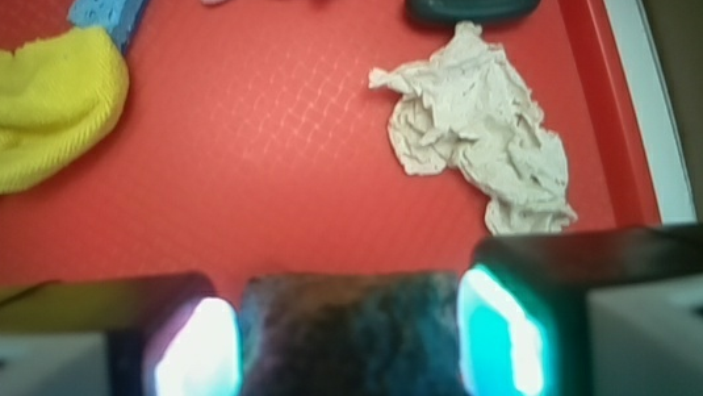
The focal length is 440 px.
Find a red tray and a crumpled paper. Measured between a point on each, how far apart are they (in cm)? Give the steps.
Red tray: at (277, 170), depth ~ 22.1 cm
Crumpled paper: at (475, 130), depth ~ 20.4 cm
Gap in the image plane ~ 9.7 cm
Depth gap = 22.1 - 20.4 = 1.7 cm
Straight-line distance = sqrt(gap in the image plane**2 + depth gap**2) = sqrt(9.7**2 + 1.7**2) = 9.8 cm
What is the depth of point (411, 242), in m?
0.22
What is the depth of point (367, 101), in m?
0.23
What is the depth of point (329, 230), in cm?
22.1
